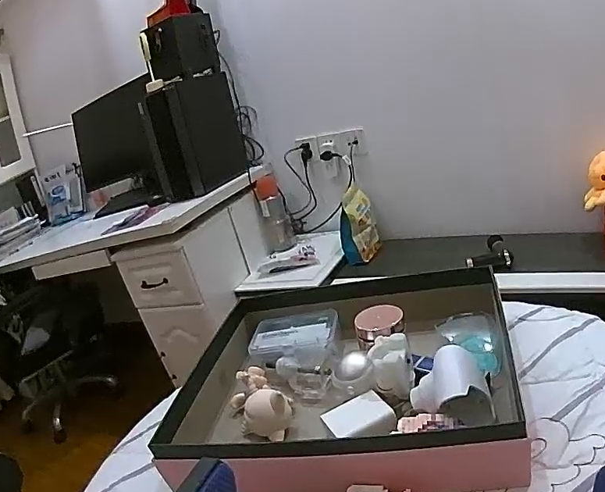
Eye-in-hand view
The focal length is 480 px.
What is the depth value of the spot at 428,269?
1322 millimetres

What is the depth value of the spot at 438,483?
280 millimetres

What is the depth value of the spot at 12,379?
1765 millimetres

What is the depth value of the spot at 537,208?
1356 millimetres

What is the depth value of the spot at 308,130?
1605 millimetres

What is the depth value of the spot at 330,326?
475 millimetres

